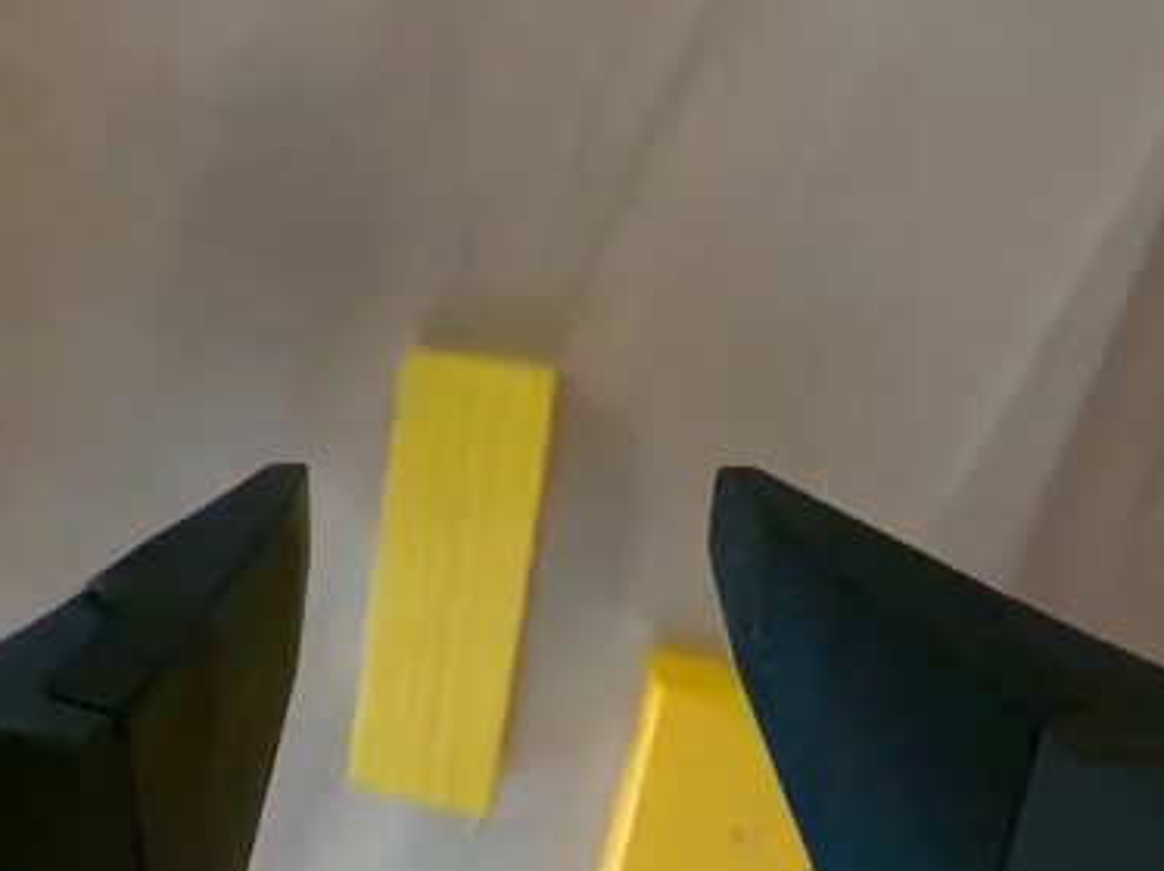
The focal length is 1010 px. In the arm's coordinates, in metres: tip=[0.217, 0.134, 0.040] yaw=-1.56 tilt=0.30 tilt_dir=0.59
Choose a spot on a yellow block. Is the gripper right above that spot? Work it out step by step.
Yellow block: at (474, 399)
Where the gripper would land: (554, 437)
Error right in the picture: about -0.012 m
Error up in the picture: about 0.005 m
Picture right, in the arm's axes = (cos(yaw), sin(yaw)) = (cos(-1.56), sin(-1.56)) = (0.011, -1.000)
Picture up, in the arm's axes = (-sin(yaw), cos(yaw)) = (1.000, 0.011)
Move = error right * picture right + error up * picture up = -0.012 * (0.011, -1.000) + 0.005 * (1.000, 0.011) = (0.005, 0.012) m
New position = tip + move = (0.217, 0.134) + (0.005, 0.012) = (0.222, 0.146) m
Distance to move = sqrt(0.005^2 + 0.012^2) = 0.013 m
Lined up (within 0.02 m)? 0.013 < 0.02, so yes
